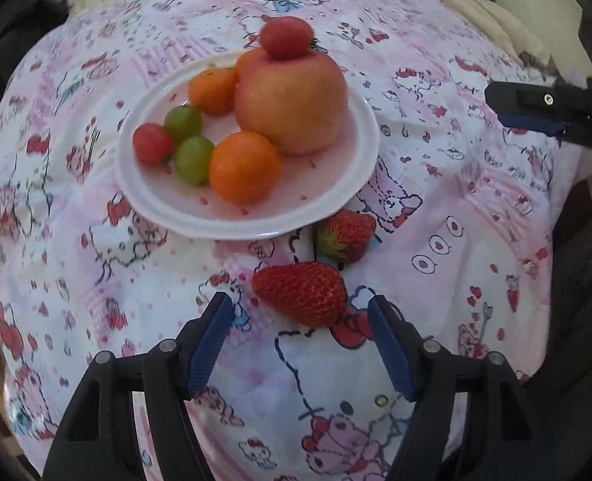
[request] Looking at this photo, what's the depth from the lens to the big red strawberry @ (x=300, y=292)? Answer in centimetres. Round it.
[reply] Approx. 11 centimetres
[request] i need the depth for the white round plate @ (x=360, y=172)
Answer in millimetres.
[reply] Approx. 145 millimetres
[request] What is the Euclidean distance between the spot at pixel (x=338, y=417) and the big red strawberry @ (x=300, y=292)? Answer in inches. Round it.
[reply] Approx. 3 inches
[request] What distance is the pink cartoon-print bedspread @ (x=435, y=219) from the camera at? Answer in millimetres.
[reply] Approx. 160 millimetres
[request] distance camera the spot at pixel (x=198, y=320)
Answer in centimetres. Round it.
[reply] Approx. 9 centimetres
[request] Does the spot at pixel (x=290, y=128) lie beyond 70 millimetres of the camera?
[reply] Yes
